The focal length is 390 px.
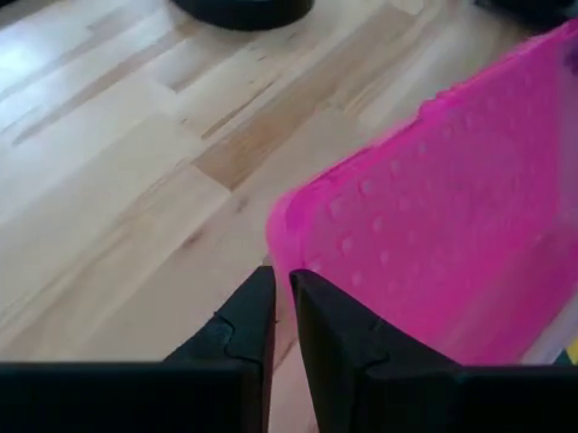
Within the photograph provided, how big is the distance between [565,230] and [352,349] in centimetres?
23.3

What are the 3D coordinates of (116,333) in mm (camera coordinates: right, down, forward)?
(-92, 62, 198)

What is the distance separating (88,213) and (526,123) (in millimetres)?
246

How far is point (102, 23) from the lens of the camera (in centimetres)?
32.2

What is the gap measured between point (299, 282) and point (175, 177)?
0.595 ft

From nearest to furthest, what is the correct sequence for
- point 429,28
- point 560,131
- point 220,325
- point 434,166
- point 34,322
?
point 220,325 < point 434,166 < point 34,322 < point 560,131 < point 429,28

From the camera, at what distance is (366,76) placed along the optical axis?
13.48 inches

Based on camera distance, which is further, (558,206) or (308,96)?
(308,96)

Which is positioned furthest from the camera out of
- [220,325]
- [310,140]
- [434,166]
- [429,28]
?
[429,28]

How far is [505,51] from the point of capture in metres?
0.398

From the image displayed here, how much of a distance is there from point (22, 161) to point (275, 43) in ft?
0.743

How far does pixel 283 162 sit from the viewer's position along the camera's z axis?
278 mm

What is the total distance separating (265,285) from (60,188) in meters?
0.203

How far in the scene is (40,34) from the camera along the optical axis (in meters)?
0.301

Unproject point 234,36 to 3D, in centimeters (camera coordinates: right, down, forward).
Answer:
(-4.9, -15.9, 34.2)

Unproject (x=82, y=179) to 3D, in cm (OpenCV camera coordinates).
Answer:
(-13.4, -2.4, 24.1)

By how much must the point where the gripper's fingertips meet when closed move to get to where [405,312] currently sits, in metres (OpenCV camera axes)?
(0.047, 0.020, 0.056)

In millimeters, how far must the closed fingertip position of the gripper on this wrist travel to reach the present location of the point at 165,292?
128

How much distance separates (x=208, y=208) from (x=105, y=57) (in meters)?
0.166

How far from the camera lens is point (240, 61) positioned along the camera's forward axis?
0.326 m

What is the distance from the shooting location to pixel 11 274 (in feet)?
0.664

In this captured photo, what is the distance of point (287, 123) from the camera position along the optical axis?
29.8 cm

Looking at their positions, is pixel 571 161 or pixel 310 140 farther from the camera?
pixel 310 140

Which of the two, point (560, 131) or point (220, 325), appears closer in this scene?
point (220, 325)

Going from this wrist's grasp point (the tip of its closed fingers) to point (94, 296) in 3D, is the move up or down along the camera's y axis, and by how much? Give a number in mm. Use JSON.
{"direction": "down", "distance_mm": 24}

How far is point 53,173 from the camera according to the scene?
23.9 centimetres

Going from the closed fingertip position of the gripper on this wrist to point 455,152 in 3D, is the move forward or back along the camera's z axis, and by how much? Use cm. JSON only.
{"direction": "forward", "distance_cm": 6.3}
